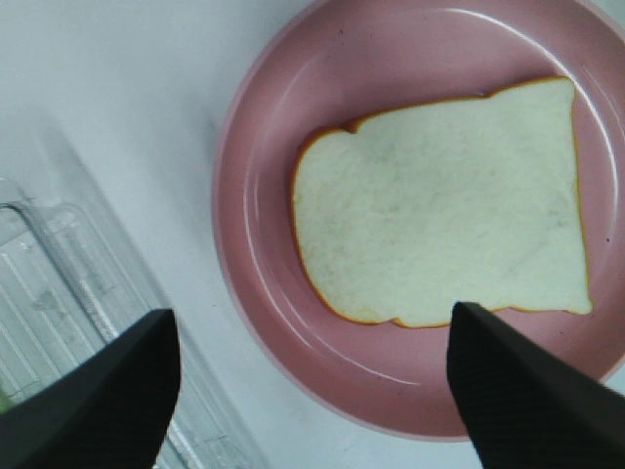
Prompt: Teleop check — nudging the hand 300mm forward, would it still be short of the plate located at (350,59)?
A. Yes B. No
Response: B

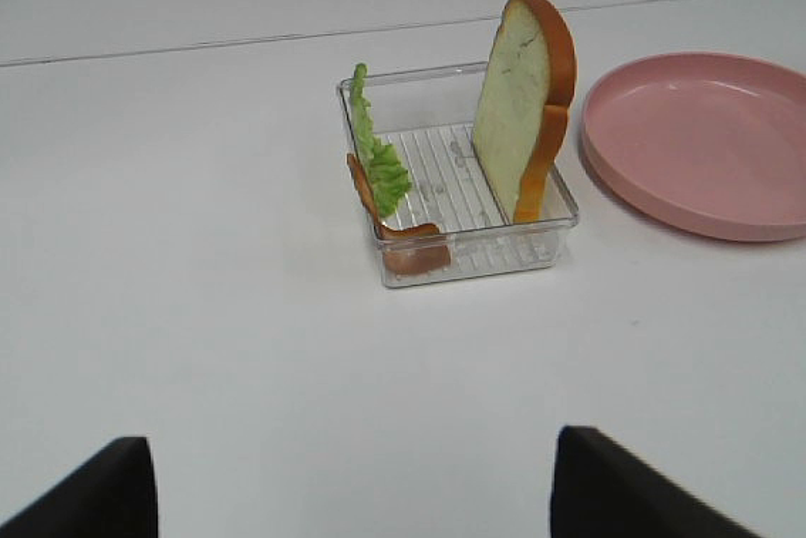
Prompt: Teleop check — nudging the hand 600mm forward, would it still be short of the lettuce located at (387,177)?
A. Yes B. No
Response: B

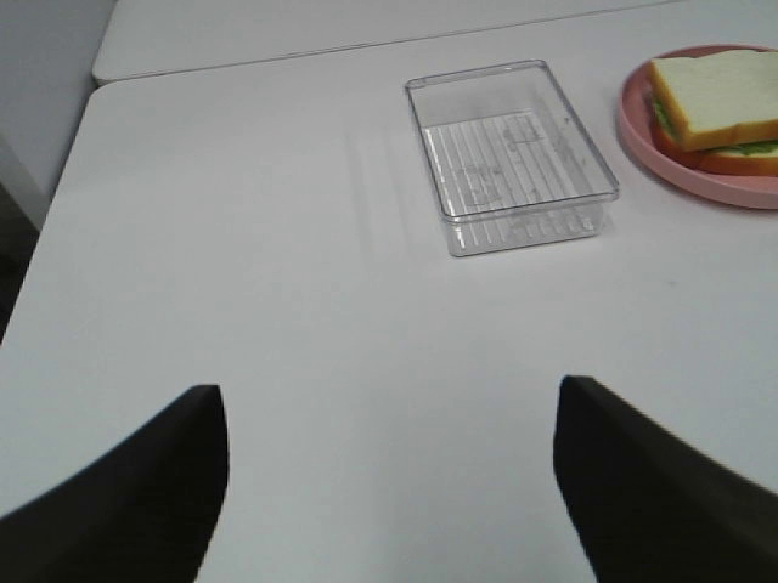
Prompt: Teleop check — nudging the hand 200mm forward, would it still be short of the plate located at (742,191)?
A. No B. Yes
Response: B

